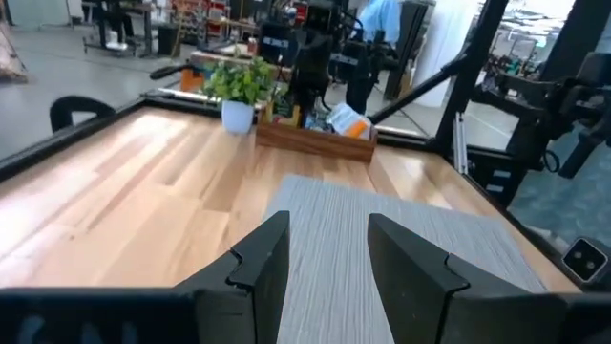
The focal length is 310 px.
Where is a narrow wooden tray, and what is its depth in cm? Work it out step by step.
Location: (277, 135)
Endpoints: (256, 138), (374, 147)
Apparent size = √((374 - 256)² + (147 - 138)²) = 118 px
Real size ≈ 24.0 cm
Depth = focal length · real size / apparent size = 310 · 24.0 / 118 = 63.1 cm
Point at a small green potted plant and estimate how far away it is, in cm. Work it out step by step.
Location: (241, 82)
Endpoints: (212, 75), (256, 101)
Apparent size = √((256 - 212)² + (101 - 75)²) = 51 px
Real size ≈ 10.1 cm
Depth = focal length · real size / apparent size = 310 · 10.1 / 51 = 61.4 cm
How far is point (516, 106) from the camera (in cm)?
78.6
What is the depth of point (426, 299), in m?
0.068
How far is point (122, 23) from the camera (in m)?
4.597
